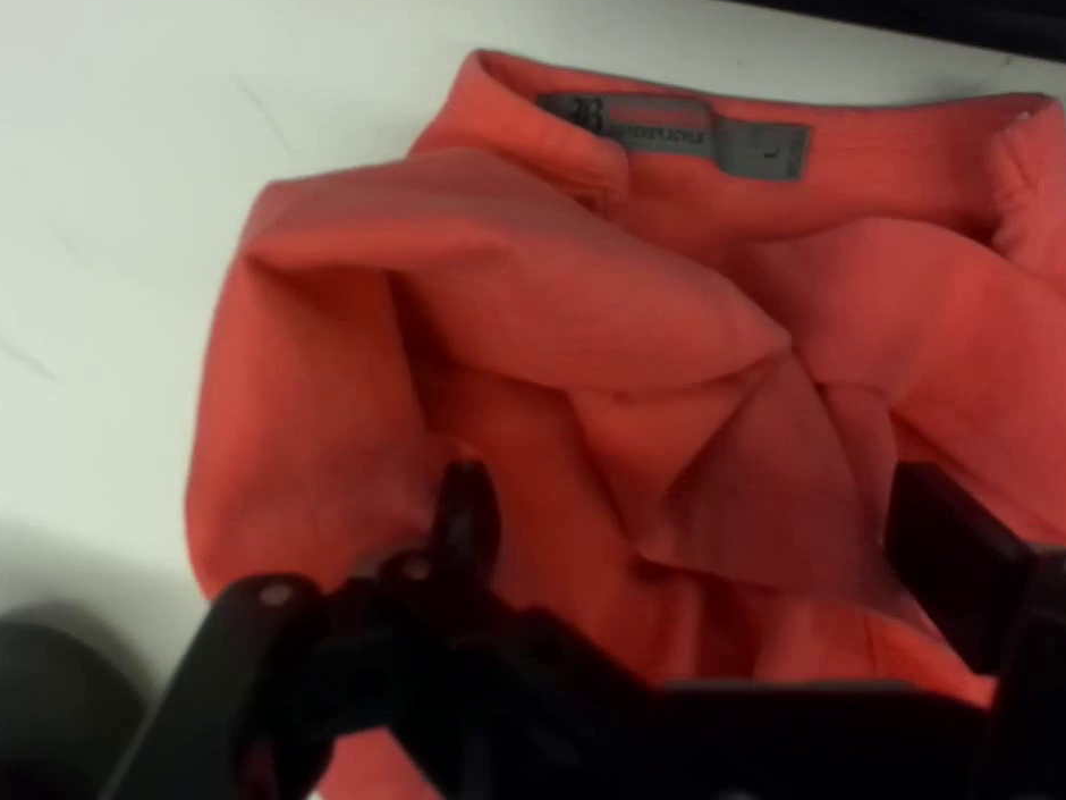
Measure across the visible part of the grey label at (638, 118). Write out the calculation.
Real size ≈ 6.5 cm
Endpoints: (541, 95), (804, 159)
Apparent size = √((804 − 541)² + (159 − 95)²) = 271 px
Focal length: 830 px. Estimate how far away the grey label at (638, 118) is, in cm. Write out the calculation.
Depth = focal length × real size / apparent size = 830 × 6.5 / 271 = 19.9 cm
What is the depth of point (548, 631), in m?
0.097
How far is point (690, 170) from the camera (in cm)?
19.9
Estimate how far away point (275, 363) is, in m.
0.146
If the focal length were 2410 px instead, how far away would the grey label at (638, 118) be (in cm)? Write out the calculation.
Depth = focal length × real size / apparent size = 2410 × 6.5 / 271 = 57.8 cm
